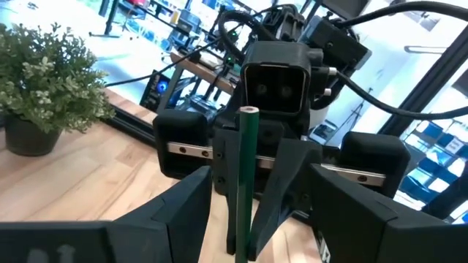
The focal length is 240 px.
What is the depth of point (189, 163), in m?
0.213
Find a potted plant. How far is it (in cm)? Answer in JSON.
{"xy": [54, 102], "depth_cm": 33.6}
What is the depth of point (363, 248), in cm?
6.6
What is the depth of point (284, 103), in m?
0.183
